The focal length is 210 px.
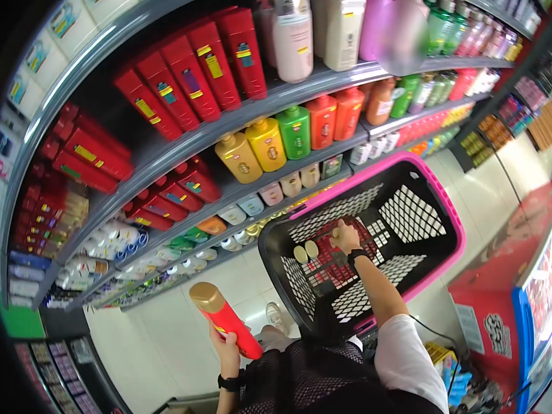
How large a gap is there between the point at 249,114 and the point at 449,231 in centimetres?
66.5

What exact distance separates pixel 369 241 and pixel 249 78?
2.743 feet

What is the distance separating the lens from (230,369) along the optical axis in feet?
1.063

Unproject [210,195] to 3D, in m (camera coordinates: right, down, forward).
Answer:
(-0.215, -0.038, 0.674)

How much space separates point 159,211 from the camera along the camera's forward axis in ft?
1.937

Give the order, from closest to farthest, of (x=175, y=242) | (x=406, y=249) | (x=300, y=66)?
(x=300, y=66) < (x=406, y=249) < (x=175, y=242)

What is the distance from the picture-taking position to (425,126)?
0.882m

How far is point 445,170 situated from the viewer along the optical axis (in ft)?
4.430

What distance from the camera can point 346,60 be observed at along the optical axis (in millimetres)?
355

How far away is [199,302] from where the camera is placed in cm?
30.3

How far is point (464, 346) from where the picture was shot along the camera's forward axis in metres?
0.840

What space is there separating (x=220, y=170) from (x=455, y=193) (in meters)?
1.761

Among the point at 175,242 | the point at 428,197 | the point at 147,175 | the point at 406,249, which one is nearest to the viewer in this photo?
the point at 147,175

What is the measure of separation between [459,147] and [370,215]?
1.277m

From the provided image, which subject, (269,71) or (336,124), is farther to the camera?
(336,124)

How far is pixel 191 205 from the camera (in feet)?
2.210

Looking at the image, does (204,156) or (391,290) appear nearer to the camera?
(391,290)

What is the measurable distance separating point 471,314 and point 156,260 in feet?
6.285

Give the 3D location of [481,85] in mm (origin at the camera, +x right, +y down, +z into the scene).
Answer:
(1203, -786, 654)

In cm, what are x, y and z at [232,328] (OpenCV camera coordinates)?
(-8.4, 20.9, 32.2)

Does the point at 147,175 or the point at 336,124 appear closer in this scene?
the point at 147,175

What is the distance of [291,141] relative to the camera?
0.600m

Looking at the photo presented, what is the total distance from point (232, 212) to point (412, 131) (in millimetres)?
973
